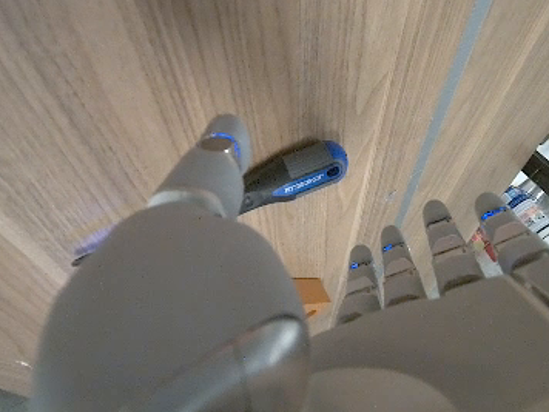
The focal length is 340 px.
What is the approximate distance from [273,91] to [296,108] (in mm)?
25

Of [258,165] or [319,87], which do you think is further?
[258,165]

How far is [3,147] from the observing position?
198 mm

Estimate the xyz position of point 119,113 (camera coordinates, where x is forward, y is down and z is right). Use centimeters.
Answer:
(20.7, -4.7, -8.4)

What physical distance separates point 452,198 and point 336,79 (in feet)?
1.120

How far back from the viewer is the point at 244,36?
0.656ft

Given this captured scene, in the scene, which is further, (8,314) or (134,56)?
(8,314)

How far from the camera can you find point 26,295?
0.928ft

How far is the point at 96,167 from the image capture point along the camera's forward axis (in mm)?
226

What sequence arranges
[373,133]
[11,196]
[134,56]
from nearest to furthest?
[134,56], [11,196], [373,133]

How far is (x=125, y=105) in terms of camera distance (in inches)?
8.05

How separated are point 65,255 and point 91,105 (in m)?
0.119

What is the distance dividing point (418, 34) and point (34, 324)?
0.373 m

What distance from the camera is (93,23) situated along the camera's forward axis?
171mm

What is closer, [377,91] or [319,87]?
[319,87]

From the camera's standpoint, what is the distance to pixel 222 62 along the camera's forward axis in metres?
0.206

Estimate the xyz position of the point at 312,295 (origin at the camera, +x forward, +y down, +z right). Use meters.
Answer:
(0.455, 0.111, 0.053)

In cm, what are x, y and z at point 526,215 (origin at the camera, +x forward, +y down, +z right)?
(87.4, 2.4, 71.3)

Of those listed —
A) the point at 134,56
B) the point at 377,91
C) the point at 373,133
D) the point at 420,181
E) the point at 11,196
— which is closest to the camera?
the point at 134,56

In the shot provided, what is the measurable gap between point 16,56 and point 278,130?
14.6cm

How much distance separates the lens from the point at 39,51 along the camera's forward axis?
0.173 meters

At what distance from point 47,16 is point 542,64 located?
42.4 cm

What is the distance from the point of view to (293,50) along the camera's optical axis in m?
0.217
